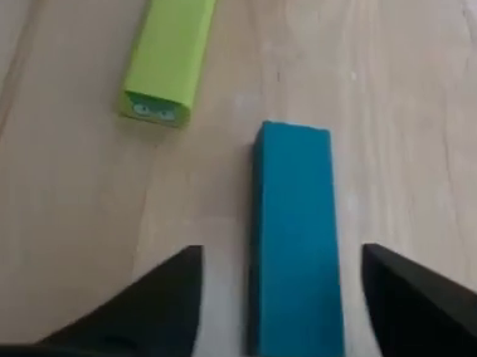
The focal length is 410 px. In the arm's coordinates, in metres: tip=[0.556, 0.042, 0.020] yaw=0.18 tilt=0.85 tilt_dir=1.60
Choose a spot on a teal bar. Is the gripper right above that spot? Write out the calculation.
Teal bar: at (296, 240)
Where the gripper would land: (275, 268)
Offset right in the image ≈ 0.007 m
Offset up in the image ≈ 0.009 m
Image right, in the arm's axes = (cos(yaw), sin(yaw)) = (cos(0.18), sin(0.18)) = (0.984, 0.179)
Image up, in the arm's axes = (-sin(yaw), cos(yaw)) = (-0.179, 0.984)
Move = offset right * image right + offset up * image up = 0.007 * (0.984, 0.179) + 0.009 * (-0.179, 0.984) = (0.005, 0.010) m
Goal = tip + move = (0.556, 0.042) + (0.005, 0.010) = (0.561, 0.052) m
Distance to move = sqrt(0.005^2 + 0.010^2) = 0.011 m
Lined up (within 0.02 m)? 0.011 < 0.02, so yes
